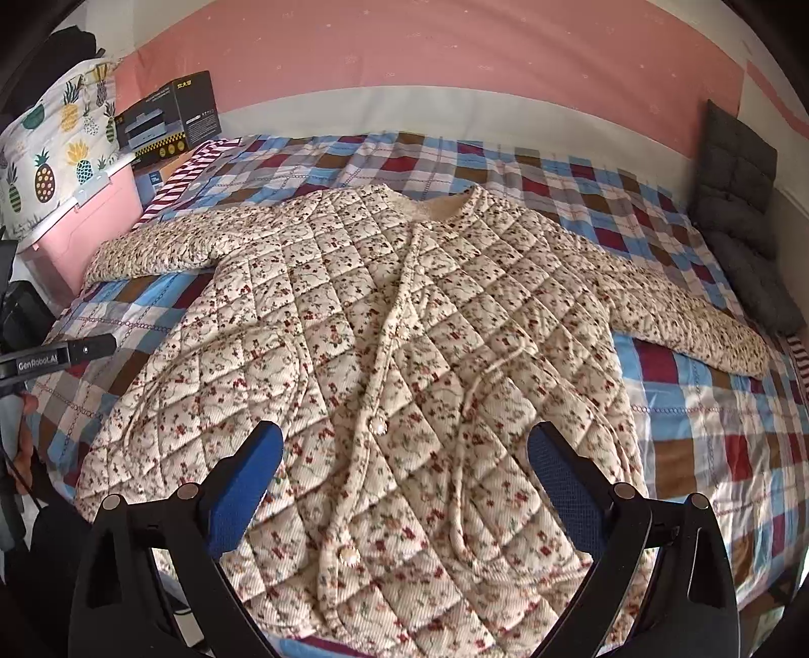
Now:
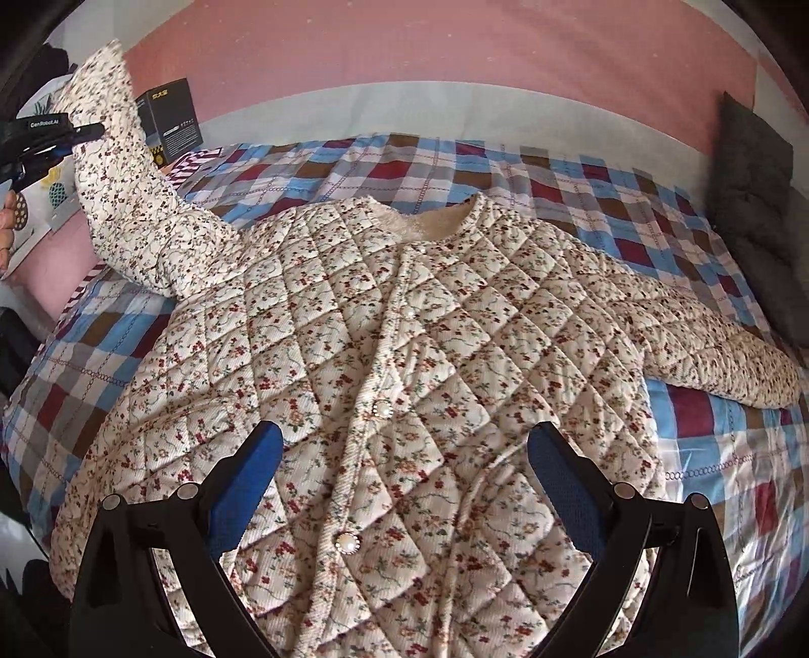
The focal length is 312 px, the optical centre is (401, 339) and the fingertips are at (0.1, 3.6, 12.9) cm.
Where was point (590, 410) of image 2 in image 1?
[562, 341]
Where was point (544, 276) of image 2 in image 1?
[527, 249]
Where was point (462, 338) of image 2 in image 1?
[462, 288]
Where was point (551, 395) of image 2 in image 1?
[530, 328]
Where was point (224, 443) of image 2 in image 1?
[276, 355]
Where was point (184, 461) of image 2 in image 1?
[239, 372]
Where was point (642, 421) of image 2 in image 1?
[606, 353]
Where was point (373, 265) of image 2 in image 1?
[390, 236]
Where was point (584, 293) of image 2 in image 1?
[559, 262]
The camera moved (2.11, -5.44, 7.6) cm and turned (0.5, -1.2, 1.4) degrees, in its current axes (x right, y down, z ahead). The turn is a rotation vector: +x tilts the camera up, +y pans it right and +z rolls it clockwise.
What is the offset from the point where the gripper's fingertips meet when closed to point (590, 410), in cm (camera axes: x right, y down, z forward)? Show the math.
In image 1: (562, 341)
Lens distortion: too large to triangulate
Depth by eye ≈ 20.4 cm
Right of the camera ≈ 14.6 cm
Down from the camera ≈ 5.5 cm
From the fingertips = (right, down, depth) - fingertips = (14.6, 5.5, 20.4) - (0.1, 3.6, 12.9) = (14.5, 1.9, 7.5) cm
If I closed now, would that point be between the fingertips? no
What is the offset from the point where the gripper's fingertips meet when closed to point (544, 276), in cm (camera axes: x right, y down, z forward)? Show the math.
In image 1: (527, 249)
Lens distortion: too large to triangulate
Depth by eye ≈ 30.7 cm
Right of the camera ≈ 15.5 cm
Down from the camera ≈ -6.8 cm
From the fingertips = (right, down, depth) - fingertips = (15.5, -6.8, 30.7) - (0.1, 3.6, 12.9) = (15.4, -10.4, 17.8) cm
If I closed now, would that point be between the fingertips? no
